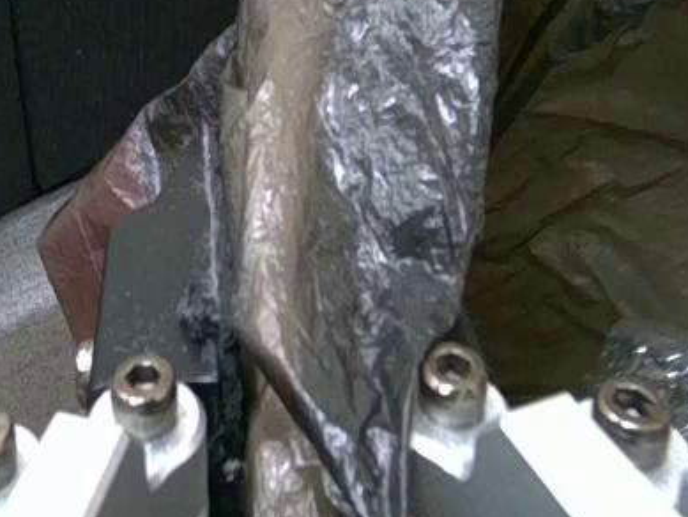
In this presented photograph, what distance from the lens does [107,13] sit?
43.9cm

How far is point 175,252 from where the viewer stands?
0.118 meters

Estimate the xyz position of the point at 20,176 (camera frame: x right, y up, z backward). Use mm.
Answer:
(-177, 33, -453)

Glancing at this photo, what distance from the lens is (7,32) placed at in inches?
15.86

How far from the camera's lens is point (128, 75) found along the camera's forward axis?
18.50 inches

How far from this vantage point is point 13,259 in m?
0.458

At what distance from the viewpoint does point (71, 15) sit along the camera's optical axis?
16.74 inches

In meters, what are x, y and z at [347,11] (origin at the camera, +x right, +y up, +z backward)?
(0.000, 0.027, -0.127)

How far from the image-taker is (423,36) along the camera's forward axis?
0.124 m

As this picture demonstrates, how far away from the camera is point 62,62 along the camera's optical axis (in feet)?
1.429

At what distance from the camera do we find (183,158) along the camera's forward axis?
13.3 cm
